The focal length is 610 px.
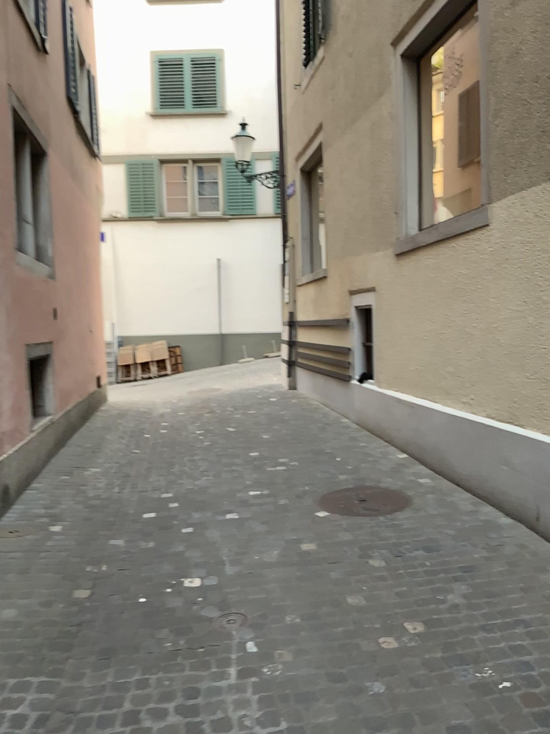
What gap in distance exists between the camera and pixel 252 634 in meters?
2.83

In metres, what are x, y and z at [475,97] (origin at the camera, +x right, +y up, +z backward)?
(1.52, 2.04, -4.69)

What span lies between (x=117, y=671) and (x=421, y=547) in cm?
190

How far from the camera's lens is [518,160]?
12.9 feet

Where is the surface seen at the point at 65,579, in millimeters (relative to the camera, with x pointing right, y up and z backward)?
(-1178, -1200, -3443)

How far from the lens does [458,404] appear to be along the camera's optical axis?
488 cm

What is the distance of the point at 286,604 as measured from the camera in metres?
3.09

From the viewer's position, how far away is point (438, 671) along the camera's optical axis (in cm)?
249

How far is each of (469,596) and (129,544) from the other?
2.11 metres

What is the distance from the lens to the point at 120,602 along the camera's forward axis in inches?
126

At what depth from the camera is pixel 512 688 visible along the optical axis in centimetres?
236

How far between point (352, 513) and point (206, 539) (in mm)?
1058

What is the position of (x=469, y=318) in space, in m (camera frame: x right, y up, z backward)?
(1.45, 0.35, -4.61)

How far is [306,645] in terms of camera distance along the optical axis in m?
2.72

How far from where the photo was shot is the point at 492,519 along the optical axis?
4102 millimetres

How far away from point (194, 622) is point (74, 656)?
56cm
